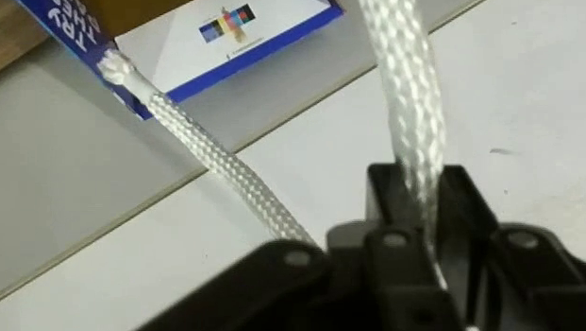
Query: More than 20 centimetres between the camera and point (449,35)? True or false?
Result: True
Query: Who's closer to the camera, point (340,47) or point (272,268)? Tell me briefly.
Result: Looks like point (272,268).
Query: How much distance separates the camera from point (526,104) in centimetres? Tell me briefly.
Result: The camera is 46.7 centimetres from point (526,104).
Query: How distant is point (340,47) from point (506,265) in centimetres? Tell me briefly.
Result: I'd say 45.3 centimetres.
